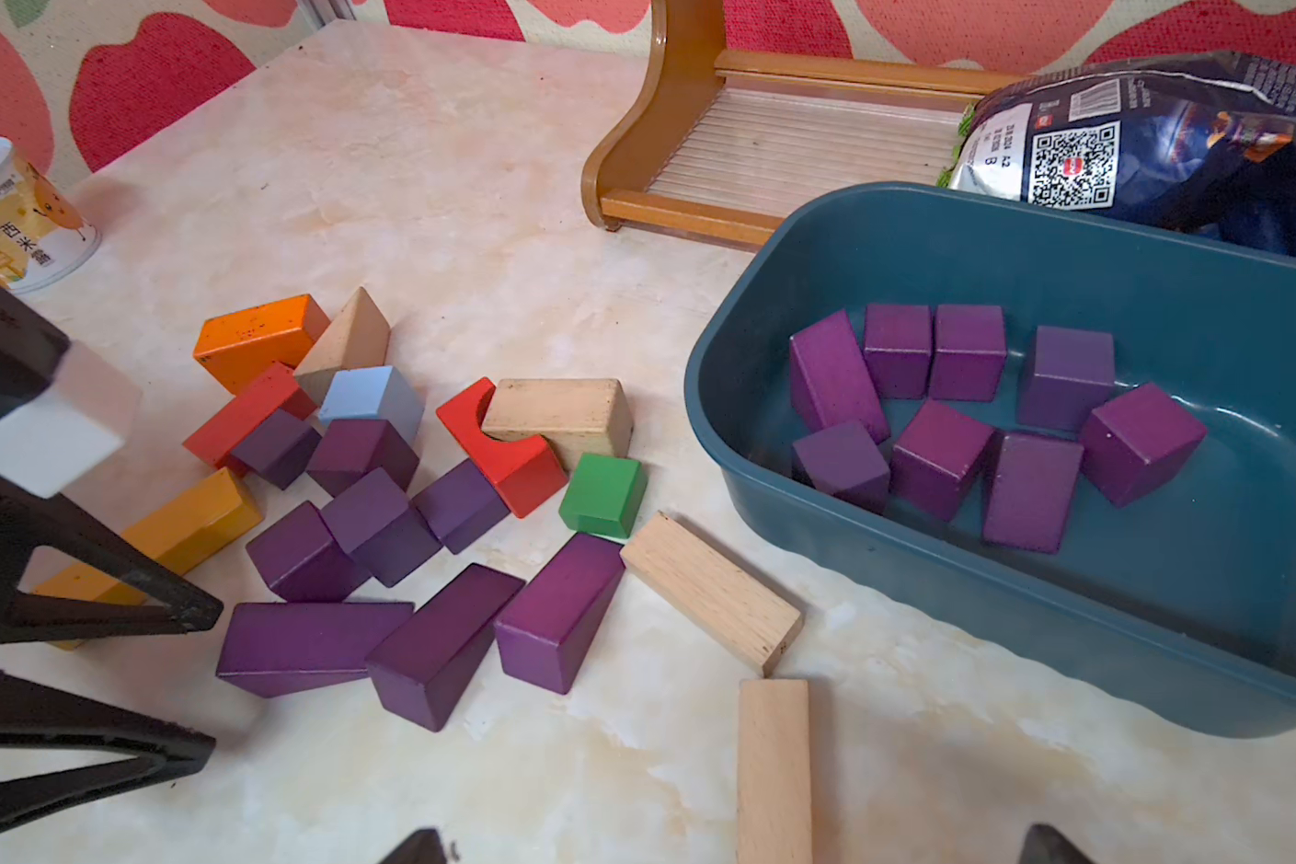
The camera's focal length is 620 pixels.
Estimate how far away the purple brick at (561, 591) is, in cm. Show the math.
True span ≈ 6.3 cm
Edge pixels: (521, 679), (588, 535)
Span in the image = sqrt((588 - 521)^2 + (679 - 535)^2) = 159 px
Depth = focal length * true span / span in the image = 620 * 6.3 / 159 = 24.6 cm
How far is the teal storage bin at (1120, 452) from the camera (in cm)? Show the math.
True span ≈ 16.3 cm
Edge pixels: (1068, 673), (1172, 234)
Span in the image = sqrt((1172 - 1068)^2 + (673 - 234)^2) = 451 px
Depth = focal length * true span / span in the image = 620 * 16.3 / 451 = 22.4 cm
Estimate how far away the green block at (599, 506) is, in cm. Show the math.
True span ≈ 3.4 cm
Edge pixels: (591, 533), (615, 457)
Span in the image = sqrt((615 - 591)^2 + (533 - 457)^2) = 80 px
Depth = focal length * true span / span in the image = 620 * 3.4 / 80 = 26.4 cm
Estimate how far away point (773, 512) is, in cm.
22.5
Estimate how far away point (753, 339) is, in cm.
26.8
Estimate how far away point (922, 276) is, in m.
0.294
